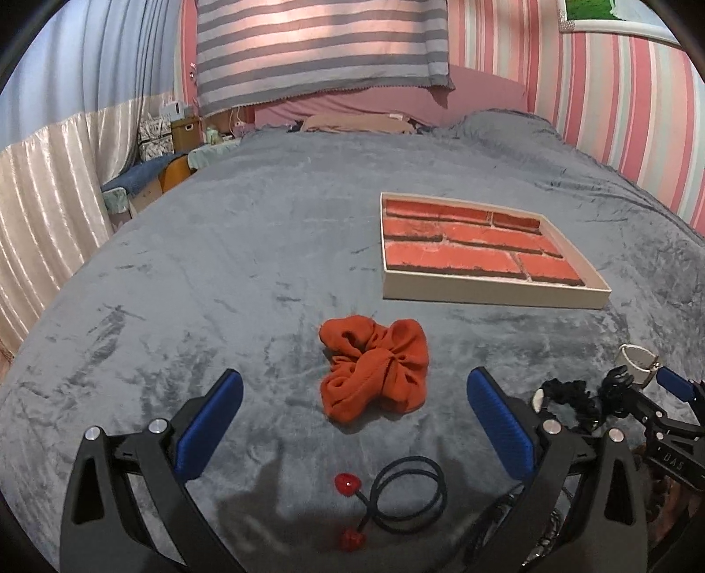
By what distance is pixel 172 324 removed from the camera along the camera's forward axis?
0.243 metres

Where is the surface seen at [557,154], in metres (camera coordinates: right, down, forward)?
(0.792, -0.520, 0.733)

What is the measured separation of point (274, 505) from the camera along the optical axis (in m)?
0.127

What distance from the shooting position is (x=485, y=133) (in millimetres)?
1189

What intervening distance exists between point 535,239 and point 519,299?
0.758 feet

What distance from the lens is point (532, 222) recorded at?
43.9 cm

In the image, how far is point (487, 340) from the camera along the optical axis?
23.4cm

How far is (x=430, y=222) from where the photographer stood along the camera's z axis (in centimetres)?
43.2

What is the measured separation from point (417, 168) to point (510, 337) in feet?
2.030

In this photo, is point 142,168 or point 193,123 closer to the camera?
point 142,168

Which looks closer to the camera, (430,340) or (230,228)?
(430,340)

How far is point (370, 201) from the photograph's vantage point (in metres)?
0.494

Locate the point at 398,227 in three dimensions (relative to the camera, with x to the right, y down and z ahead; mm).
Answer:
(71, -97, 414)

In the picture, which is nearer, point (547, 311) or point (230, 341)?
point (230, 341)

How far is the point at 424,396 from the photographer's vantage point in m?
0.186

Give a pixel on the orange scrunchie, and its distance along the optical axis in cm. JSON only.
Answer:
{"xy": [375, 370], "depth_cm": 15.5}

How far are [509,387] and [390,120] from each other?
1.695 m

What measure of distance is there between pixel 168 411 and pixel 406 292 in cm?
25.1
